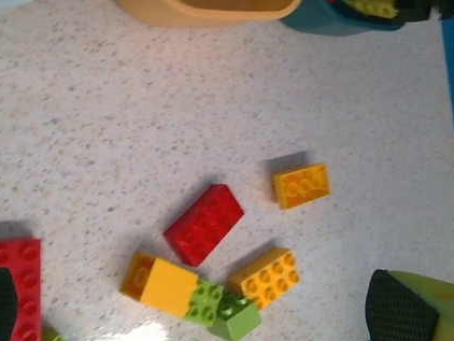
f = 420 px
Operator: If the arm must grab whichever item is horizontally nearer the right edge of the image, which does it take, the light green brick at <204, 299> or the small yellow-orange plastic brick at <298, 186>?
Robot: The small yellow-orange plastic brick
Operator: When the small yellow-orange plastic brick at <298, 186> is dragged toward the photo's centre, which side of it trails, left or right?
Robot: Right
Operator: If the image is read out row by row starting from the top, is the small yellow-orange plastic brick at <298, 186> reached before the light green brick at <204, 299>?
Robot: Yes
